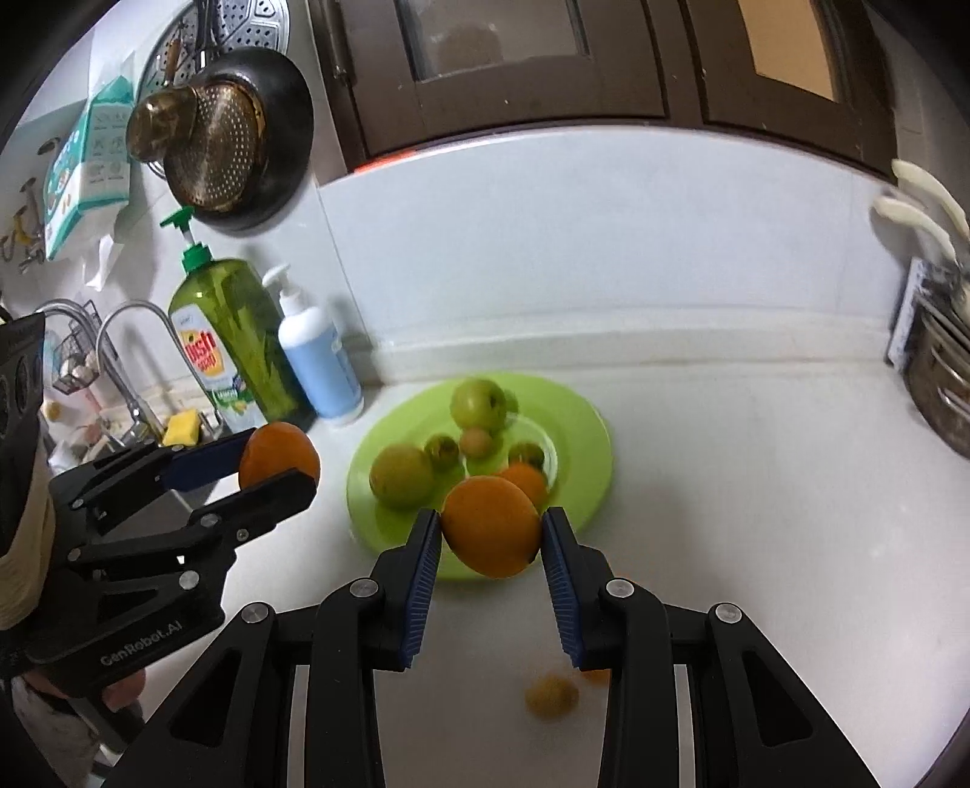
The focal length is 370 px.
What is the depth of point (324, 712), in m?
0.041
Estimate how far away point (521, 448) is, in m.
0.283
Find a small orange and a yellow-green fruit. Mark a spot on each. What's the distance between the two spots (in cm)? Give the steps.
Small orange: at (277, 447), depth ~ 13.7 cm
Yellow-green fruit: at (402, 477), depth ~ 26.3 cm
Difference across the image ~ 3.9 cm
Depth difference = 26.3 - 13.7 = 12.6 cm
Distance = sqrt(difference across the image**2 + depth difference**2) = sqrt(3.9**2 + 12.6**2) = 13.2 cm
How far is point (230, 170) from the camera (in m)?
0.246
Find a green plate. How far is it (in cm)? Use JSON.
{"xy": [547, 414], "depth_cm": 33.2}
